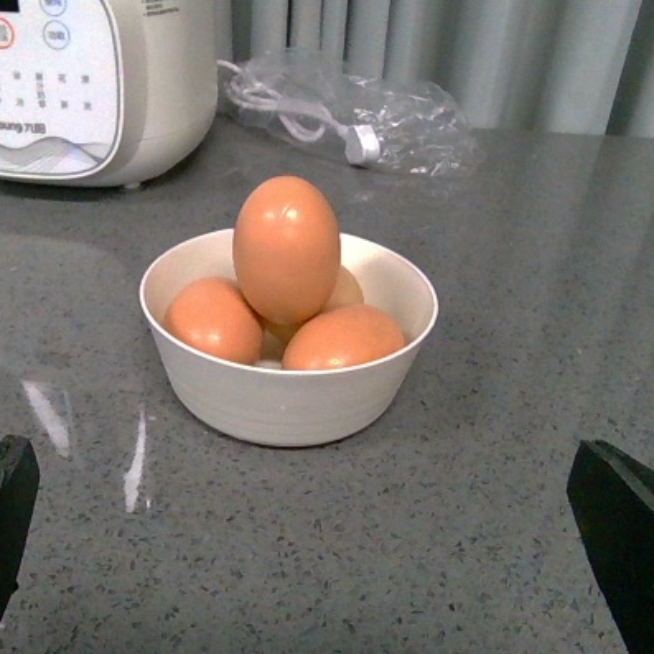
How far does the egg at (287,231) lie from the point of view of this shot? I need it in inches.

9.6 inches

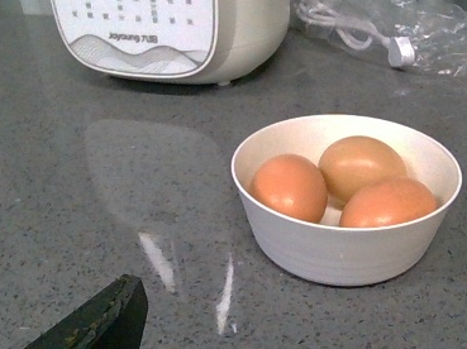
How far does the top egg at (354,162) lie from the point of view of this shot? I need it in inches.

11.0 inches

